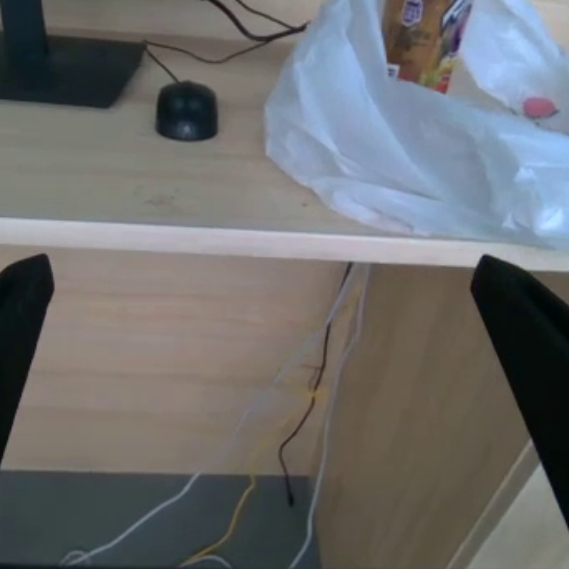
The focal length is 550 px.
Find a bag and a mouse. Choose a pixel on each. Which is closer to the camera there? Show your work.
Bag: at (432, 165), depth ≈ 31.1 cm
Mouse: at (188, 115), depth ≈ 43.3 cm
Depths: 31.1 < 43.3
Closer to the camera: bag
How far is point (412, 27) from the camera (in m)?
0.385
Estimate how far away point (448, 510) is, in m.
0.627
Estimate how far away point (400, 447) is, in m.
0.754
